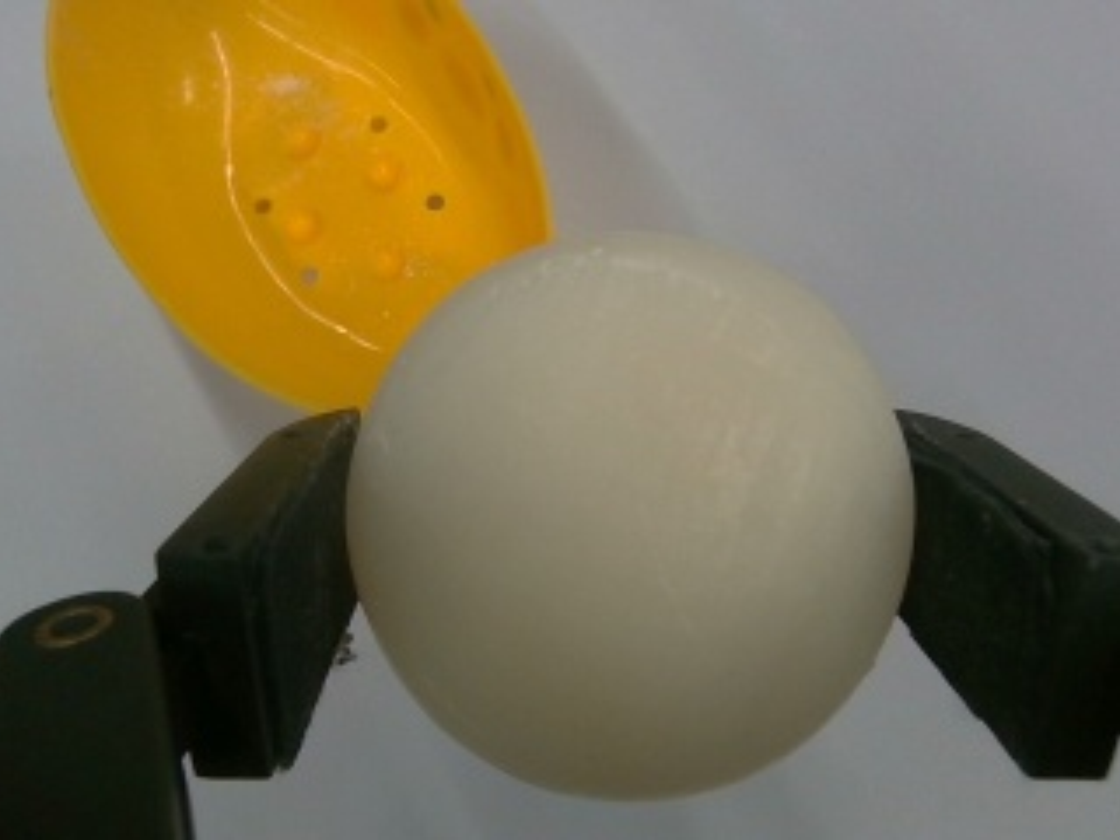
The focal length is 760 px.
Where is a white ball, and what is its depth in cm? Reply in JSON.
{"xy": [635, 498], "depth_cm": 7.9}
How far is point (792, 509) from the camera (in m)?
0.08
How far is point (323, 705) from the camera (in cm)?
16.8
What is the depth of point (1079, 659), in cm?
6.8
